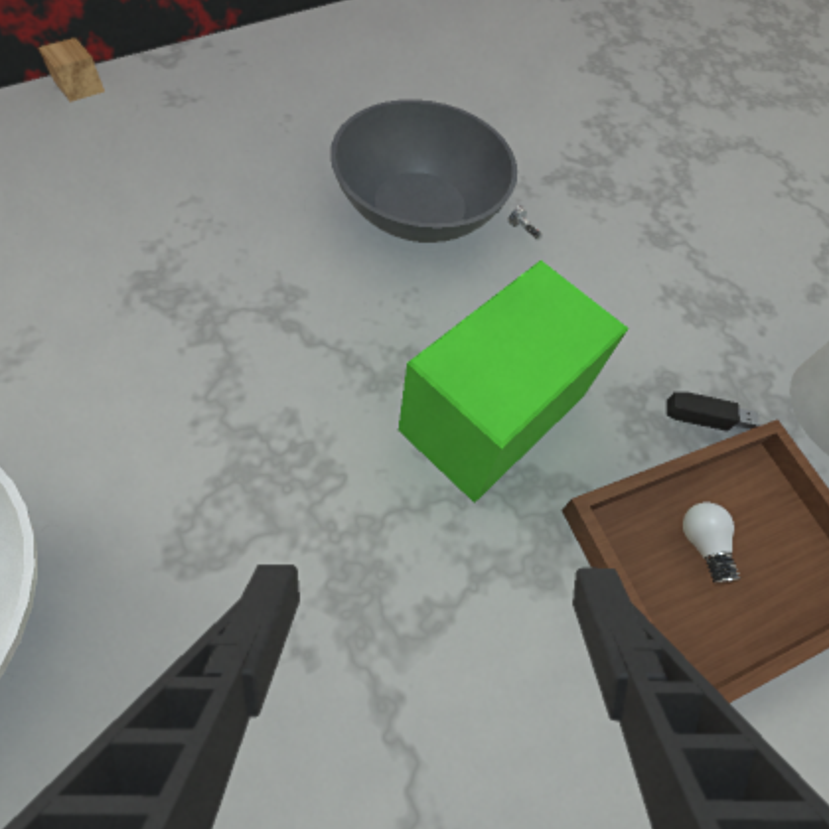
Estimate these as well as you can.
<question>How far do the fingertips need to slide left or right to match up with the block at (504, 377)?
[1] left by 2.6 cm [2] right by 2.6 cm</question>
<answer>2</answer>
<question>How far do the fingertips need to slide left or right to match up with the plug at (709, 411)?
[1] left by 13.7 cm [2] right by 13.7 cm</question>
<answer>2</answer>
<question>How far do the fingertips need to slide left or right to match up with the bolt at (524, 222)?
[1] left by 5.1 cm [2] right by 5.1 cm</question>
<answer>2</answer>
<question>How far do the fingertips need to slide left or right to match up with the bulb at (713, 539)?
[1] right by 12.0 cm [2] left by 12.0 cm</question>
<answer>1</answer>
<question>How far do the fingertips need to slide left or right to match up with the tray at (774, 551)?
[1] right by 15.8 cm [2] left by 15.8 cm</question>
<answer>1</answer>
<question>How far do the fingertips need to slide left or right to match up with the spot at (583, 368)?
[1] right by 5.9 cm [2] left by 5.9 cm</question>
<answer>1</answer>
